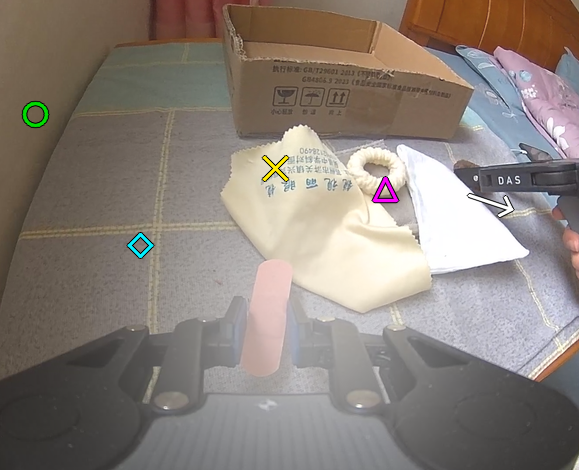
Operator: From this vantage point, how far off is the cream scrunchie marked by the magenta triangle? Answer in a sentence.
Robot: The cream scrunchie marked by the magenta triangle appears at a camera distance of 22.0 cm.
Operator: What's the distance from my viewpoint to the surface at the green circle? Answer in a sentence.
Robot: From the viewpoint of this photo, the surface at the green circle is 21.2 cm away.
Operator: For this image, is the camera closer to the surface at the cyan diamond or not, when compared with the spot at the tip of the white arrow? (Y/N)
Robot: Y
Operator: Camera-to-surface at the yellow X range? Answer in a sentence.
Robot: The surface at the yellow X is at a depth of 20.8 cm.
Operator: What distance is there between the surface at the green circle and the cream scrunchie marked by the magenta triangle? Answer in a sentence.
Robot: The real-world distance between the surface at the green circle and the cream scrunchie marked by the magenta triangle is approximately 30.4 cm.
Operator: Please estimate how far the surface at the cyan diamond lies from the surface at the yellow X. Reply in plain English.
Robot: Straight-line distance, the surface at the cyan diamond to the surface at the yellow X: 10.1 cm.
